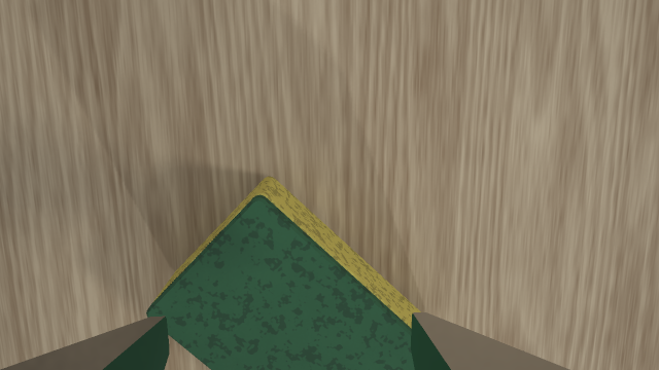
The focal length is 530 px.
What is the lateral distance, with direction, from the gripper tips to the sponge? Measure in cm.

0.5 cm left

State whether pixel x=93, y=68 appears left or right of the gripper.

left

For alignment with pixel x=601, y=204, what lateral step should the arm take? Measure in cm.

13.2 cm right

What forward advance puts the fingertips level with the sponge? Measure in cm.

~4.8 cm

